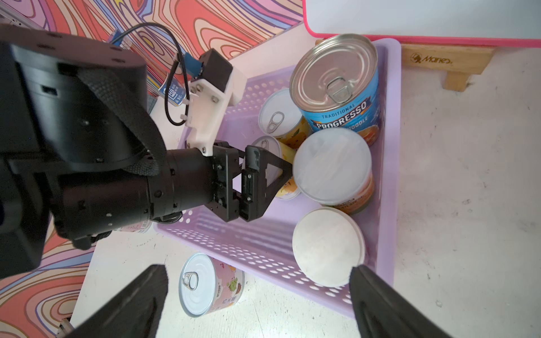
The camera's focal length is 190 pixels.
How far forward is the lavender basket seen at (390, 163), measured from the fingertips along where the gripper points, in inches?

About 3.5 inches.

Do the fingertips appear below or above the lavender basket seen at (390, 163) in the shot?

Below.

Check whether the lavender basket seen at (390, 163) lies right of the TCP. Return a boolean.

True

